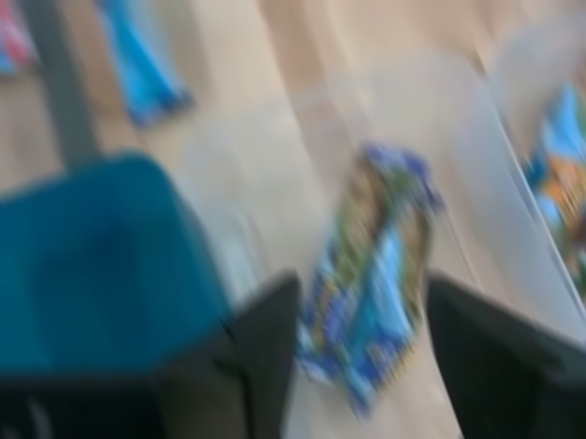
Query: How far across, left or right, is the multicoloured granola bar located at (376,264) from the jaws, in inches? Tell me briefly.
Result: Maybe 0.7 in to the right.
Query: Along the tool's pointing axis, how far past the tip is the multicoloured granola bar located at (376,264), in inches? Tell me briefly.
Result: Close to 3.9 in.
